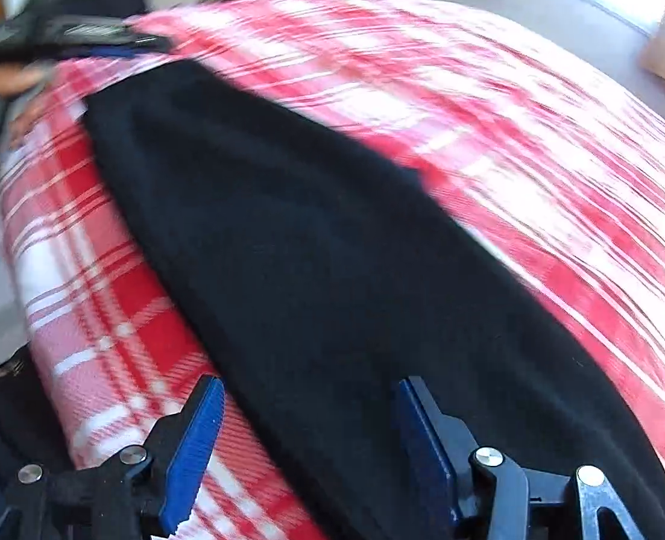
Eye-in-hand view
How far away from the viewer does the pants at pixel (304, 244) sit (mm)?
202 mm

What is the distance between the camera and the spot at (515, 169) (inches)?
11.9 in

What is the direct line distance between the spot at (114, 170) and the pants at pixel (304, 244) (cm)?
15.7 cm

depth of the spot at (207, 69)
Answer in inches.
11.8 in

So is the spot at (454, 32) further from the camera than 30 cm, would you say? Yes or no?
Yes

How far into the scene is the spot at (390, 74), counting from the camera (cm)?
40.0 cm

